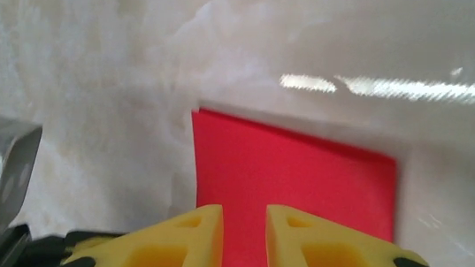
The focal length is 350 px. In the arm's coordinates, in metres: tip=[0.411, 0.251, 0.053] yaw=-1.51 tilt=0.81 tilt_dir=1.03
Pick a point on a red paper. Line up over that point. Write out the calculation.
Red paper: pixel (314, 183)
Going straight down, the gripper lands at: (322, 184)
Offset right in the image ~ -0.004 m
Offset up in the image ~ 0.000 m
Image right, in the arm's axes = (cos(yaw), sin(yaw)) = (cos(-1.51), sin(-1.51)) = (0.061, -0.998)
Image up, in the arm's axes = (-sin(yaw), cos(yaw)) = (0.998, 0.061)
Move = offset right * image right + offset up * image up = -0.004 * (0.061, -0.998) + 0.000 * (0.998, 0.061) = (0.000, 0.004) m
Target = tip + move = (0.411, 0.251) + (0.000, 0.004) = (0.411, 0.255) m
Length of the move = sqrt(0.000**2 + 0.004**2) = 0.004 m
Lined up already (within 0.02 m)? 0.004 < 0.02, so yes
